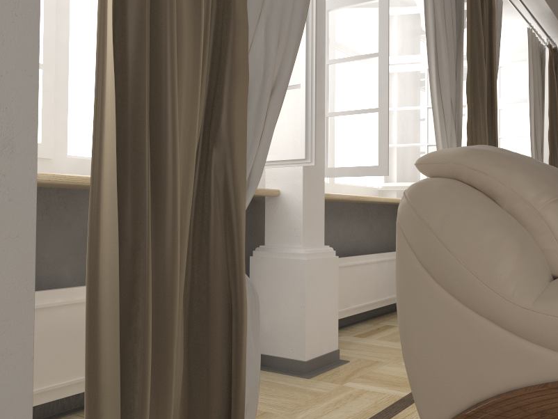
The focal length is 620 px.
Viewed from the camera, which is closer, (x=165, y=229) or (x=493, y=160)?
(x=165, y=229)

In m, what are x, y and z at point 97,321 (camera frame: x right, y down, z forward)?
(-0.38, 0.23, 1.27)

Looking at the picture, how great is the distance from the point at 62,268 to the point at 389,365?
5.12 feet

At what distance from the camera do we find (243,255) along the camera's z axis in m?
1.61

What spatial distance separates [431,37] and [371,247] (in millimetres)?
1592

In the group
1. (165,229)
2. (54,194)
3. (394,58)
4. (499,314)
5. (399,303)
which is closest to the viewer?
(165,229)

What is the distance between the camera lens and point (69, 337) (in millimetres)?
1989

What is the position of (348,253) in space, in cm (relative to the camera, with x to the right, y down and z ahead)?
(44, 28, 393)

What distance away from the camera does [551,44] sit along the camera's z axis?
5476 mm

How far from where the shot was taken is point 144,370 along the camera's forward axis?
4.20 ft

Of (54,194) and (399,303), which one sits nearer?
(399,303)

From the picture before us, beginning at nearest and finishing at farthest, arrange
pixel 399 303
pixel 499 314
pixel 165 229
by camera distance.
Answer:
pixel 165 229 → pixel 499 314 → pixel 399 303

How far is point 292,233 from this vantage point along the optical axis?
276 cm

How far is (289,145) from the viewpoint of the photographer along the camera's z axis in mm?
2774

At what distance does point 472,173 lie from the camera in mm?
1716

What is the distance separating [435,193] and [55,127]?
1356 mm

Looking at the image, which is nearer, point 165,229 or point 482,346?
point 165,229

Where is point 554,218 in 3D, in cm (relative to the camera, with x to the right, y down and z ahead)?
(70, 2, 160)

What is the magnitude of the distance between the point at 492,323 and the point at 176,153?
88 cm

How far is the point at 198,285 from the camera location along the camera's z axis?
1605 mm

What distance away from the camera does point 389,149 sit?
461 centimetres

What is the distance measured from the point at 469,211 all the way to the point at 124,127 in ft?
2.96

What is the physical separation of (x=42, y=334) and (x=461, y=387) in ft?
4.07
